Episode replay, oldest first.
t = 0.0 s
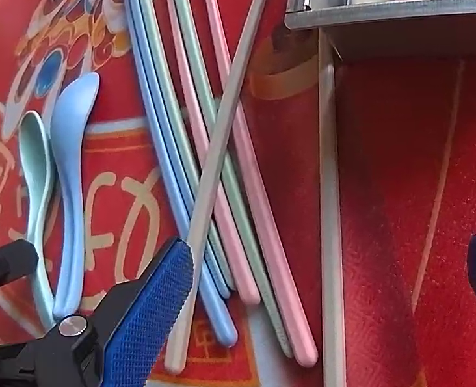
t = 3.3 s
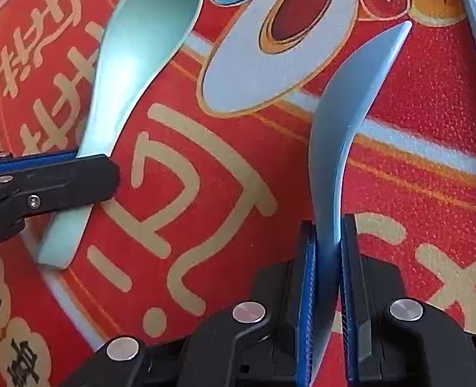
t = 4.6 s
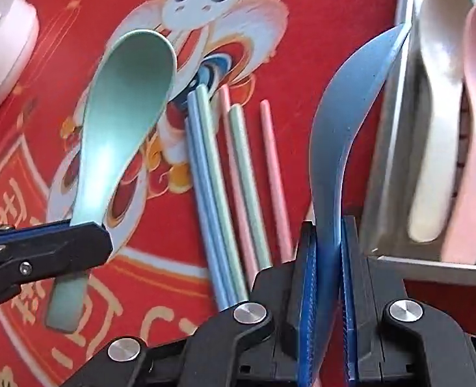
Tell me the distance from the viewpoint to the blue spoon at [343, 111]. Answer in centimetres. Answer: 10.5 cm.
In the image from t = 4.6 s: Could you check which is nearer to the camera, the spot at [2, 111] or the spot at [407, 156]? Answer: The spot at [407, 156].
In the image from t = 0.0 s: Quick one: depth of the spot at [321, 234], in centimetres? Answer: 14.5 cm.
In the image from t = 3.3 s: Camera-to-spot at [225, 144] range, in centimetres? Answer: 15.3 cm.
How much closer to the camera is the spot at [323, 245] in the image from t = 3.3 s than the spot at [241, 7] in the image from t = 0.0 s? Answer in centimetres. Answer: 7.8 cm.
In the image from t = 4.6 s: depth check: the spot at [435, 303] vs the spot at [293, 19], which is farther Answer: The spot at [293, 19].
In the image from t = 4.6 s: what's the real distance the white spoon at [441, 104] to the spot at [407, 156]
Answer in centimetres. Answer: 3.3 cm.
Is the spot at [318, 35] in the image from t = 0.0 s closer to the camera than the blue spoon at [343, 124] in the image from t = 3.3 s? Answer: No.
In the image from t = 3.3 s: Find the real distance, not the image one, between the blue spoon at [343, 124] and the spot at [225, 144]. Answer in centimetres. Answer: 6.0 cm.
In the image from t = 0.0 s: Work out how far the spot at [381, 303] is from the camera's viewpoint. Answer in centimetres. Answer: 12.9 cm.
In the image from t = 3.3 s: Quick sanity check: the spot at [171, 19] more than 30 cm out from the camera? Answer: No.
